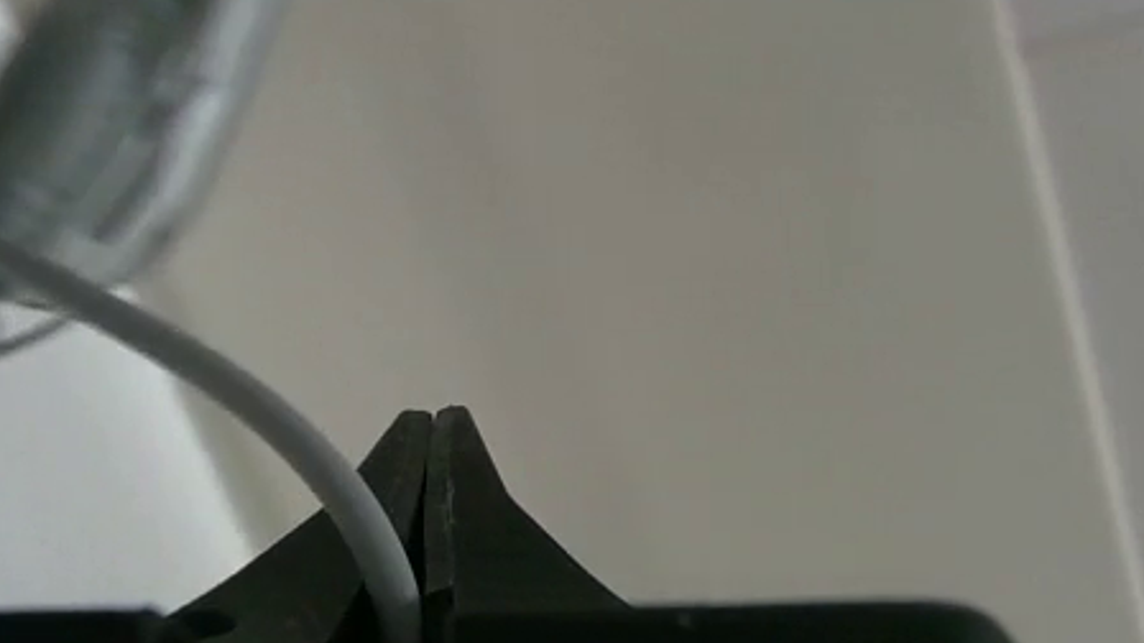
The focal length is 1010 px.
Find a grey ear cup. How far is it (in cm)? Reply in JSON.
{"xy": [60, 146], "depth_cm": 27.1}
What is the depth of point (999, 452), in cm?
52.6
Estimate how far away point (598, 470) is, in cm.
61.8
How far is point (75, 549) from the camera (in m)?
0.605
